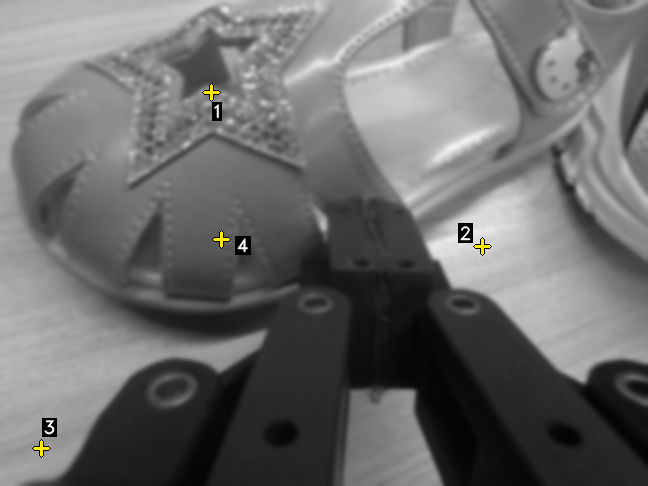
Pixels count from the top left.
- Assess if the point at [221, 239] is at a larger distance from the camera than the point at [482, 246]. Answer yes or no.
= no
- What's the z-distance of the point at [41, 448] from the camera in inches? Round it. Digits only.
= 4
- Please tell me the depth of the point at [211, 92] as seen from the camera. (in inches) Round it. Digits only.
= 4
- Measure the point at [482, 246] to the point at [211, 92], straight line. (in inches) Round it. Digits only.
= 4
